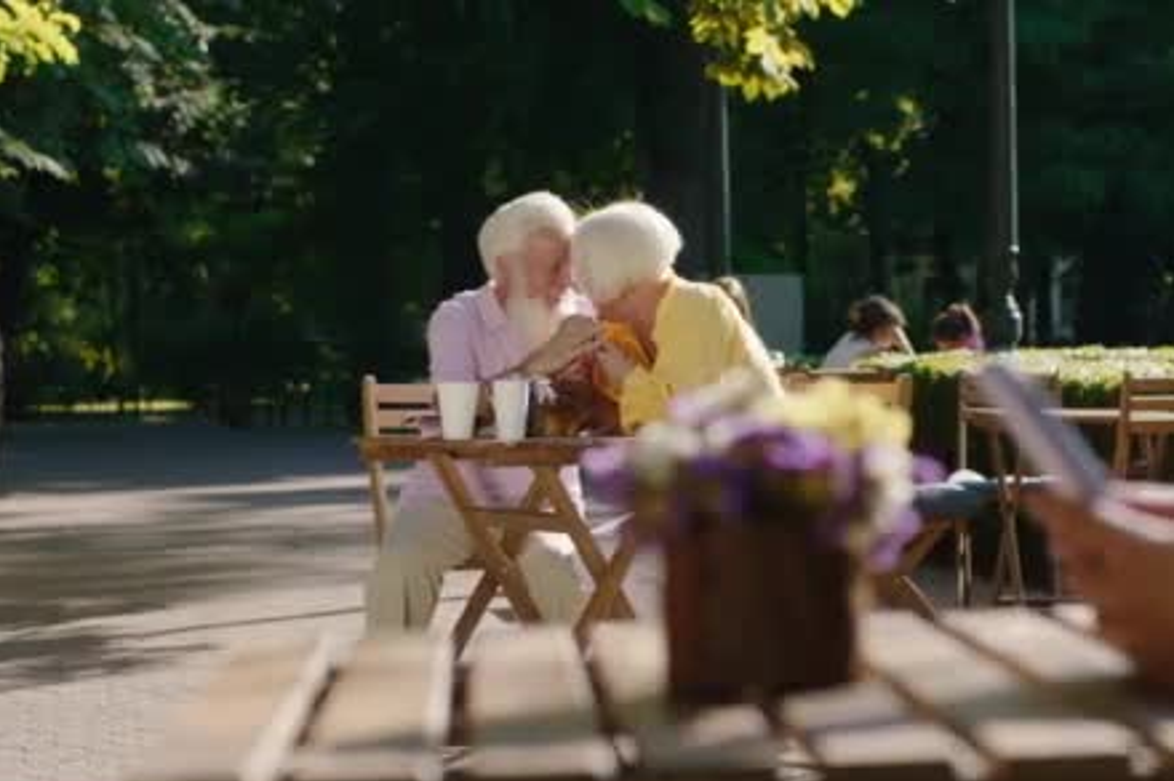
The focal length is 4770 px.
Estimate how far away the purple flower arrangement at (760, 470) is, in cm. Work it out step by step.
Edges: (581, 462), (919, 518)
Physical span: about 39.5 cm
Span in the image = sqrt((919 - 581)^2 + (518 - 462)^2) = 343 px
Distance from the camera = focal length * physical span / span in the image = 4770 * 39.5 / 343 = 549.3 cm
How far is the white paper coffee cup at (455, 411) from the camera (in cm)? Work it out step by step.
Edges: (458, 381), (458, 440)
Physical span: about 16.4 cm
Span in the image = 440 - 381 = 59 px
Distance from the camera = focal length * physical span / span in the image = 4770 * 16.4 / 59 = 1325.9 cm
